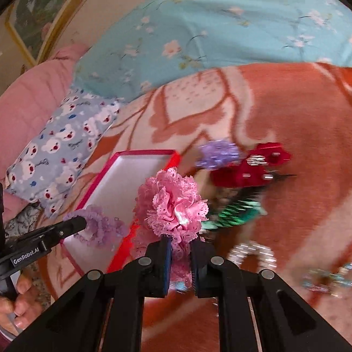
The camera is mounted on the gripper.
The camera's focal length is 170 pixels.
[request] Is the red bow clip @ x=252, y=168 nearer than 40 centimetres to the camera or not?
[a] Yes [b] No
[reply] a
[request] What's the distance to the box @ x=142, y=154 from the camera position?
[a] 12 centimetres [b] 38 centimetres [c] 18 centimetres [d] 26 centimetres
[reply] b
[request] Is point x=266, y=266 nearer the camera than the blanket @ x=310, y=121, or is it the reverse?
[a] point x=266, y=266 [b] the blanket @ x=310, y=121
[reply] a
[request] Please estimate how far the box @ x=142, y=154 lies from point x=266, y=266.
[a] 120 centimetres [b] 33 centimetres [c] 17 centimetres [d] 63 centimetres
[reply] b
